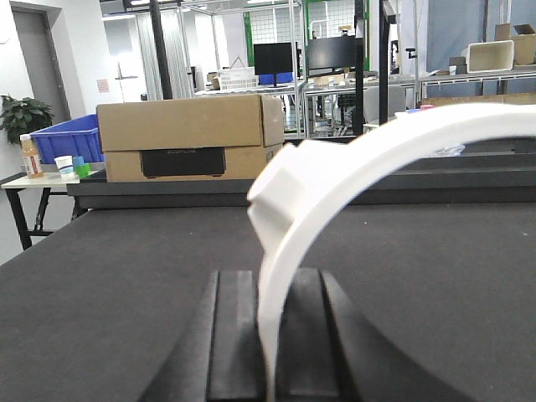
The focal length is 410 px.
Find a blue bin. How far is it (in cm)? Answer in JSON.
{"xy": [73, 137], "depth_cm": 171.9}
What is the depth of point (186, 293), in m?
0.703
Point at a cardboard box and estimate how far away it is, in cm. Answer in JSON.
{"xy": [219, 137], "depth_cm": 105.0}
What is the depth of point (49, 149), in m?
1.764
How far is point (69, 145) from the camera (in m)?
1.733
